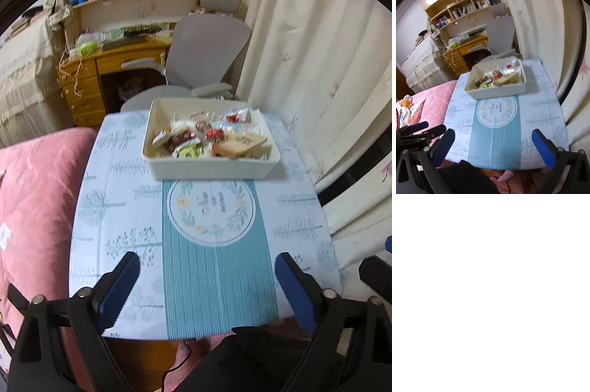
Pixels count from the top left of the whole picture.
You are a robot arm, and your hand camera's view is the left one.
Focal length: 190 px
Does the camera see the surface at 256,190 at a greater distance than the wooden desk seen at 86,84? Return a boolean.
Answer: false
Depth order question: does the teal runner seen at 215,271 come after the white rectangular bin seen at 211,168 going away from the camera? Return a boolean.
Answer: false
Tell me the distance between the camera and the tan flat packet seen at 241,143. Say it as you would aloud.
Answer: four hundred six millimetres
Which sits in front relative to the camera, the grey office chair seen at 201,57 or the surface at 219,301?
Answer: the surface at 219,301
Identify whichever of the surface at 344,268 and the surface at 297,194 lies farther from the camera.
Answer: the surface at 297,194
